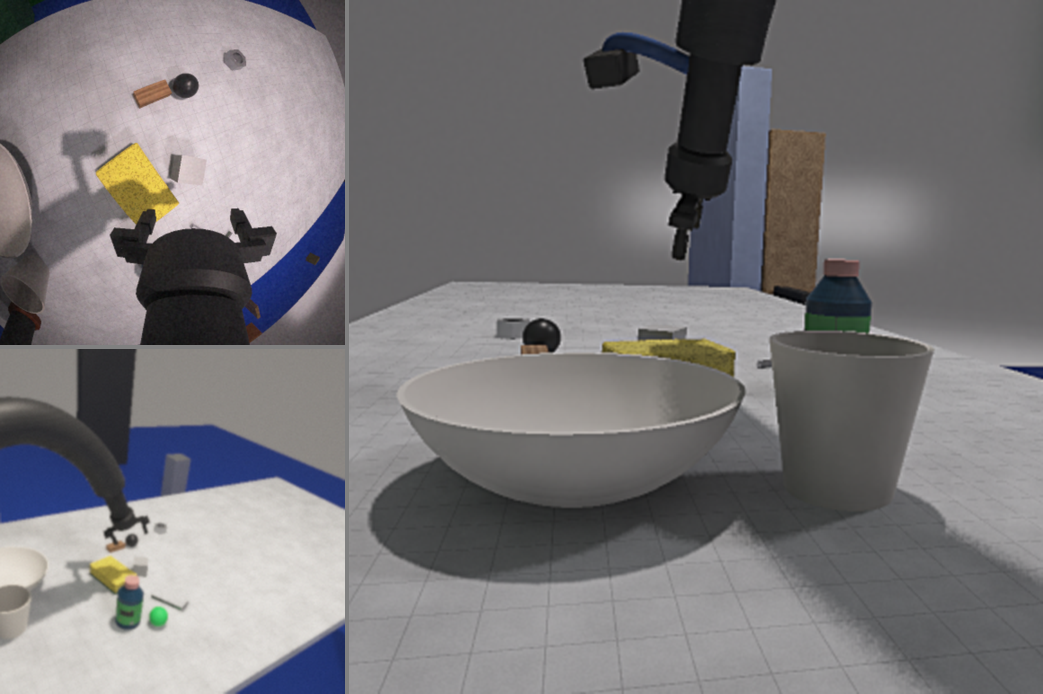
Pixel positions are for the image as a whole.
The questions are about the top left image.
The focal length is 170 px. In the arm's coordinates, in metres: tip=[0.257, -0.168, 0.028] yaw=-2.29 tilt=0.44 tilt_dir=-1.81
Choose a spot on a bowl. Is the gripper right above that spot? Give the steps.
Bowl: pixel (12, 200)
Going straight down, the gripper lands at: (166, 192)
Gap right in the picture ≈ -0.258 m
Gap up in the picture ≈ -0.006 m
Picture right, in the arm's axes = (cos(yaw), sin(yaw)) = (cos(-2.29), sin(-2.29)) = (-0.659, -0.752)
Picture up, in the arm's axes = (-sin(yaw), cos(yaw)) = (0.752, -0.659)
Move = gap right × picture right + gap up × picture up = -0.258 × (-0.659, -0.752) + (-0.006) × (0.752, -0.659) = (0.166, 0.198) m
Goal = tip + move = (0.257, -0.168) + (0.166, 0.198) = (0.423, 0.030) m
Length of the move = √(0.166² + 0.198²) = 0.258 m
Lined up (within 0.02 m)? 0.258 ≥ 0.02, so no
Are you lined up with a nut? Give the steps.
Nut: pixel (237, 56)
Going straight down, the gripper lands at: (166, 192)
Gap right in the picture ≈ 0.145 m
Gap up in the picture ≈ 0.248 m
Picture right, in the arm's axes = (cos(yaw), sin(yaw)) = (cos(-2.29), sin(-2.29)) = (-0.659, -0.752)
Picture up, in the arm's axes = (-sin(yaw), cos(yaw)) = (0.752, -0.659)
Move = gap right × picture right + gap up × picture up = 0.145 × (-0.659, -0.752) + 0.248 × (0.752, -0.659) = (0.091, -0.272) m
Goal = tip + move = (0.257, -0.168) + (0.091, -0.272) = (0.348, -0.440) m
Length of the move = √(0.091² + (-0.272)²) = 0.287 m
Lined up (within 0.02 m)? 0.287 ≥ 0.02, so no
